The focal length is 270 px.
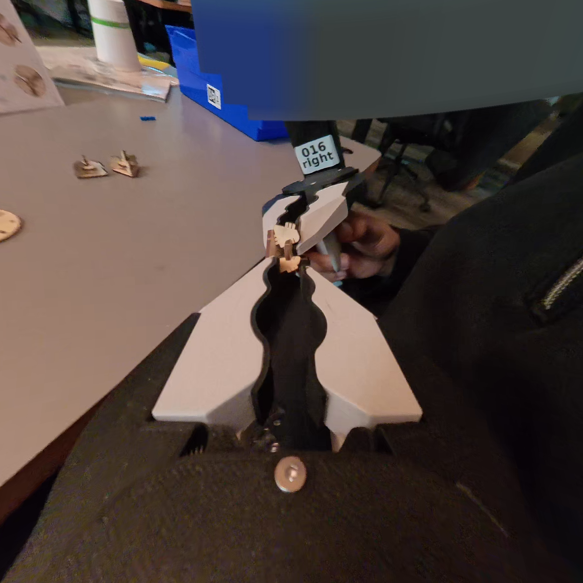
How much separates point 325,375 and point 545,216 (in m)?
0.176

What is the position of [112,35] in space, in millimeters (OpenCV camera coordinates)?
(-375, -536, 567)

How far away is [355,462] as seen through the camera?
0.170 ft

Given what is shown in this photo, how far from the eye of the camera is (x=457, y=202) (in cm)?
225.7

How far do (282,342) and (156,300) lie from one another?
14.4 centimetres

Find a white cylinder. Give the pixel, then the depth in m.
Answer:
(112, 30), 0.561 m

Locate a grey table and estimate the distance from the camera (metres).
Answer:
[114,282], 0.231 metres

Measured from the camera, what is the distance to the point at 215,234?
0.297 metres

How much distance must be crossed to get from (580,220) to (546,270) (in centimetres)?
2.8

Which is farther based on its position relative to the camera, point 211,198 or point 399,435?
point 211,198

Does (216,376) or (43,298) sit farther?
(43,298)

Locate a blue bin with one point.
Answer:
[193, 61]

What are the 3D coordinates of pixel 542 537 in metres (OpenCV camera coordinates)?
(0.097, 0.095, 0.102)

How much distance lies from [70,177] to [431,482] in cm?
42.3

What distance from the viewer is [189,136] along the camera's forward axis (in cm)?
45.1

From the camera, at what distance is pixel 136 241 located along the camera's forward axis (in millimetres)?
268

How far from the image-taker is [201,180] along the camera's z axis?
36.5 centimetres

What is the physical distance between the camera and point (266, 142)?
1.623 feet

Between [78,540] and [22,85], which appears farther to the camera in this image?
[22,85]

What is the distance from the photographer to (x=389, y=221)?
1.811 m
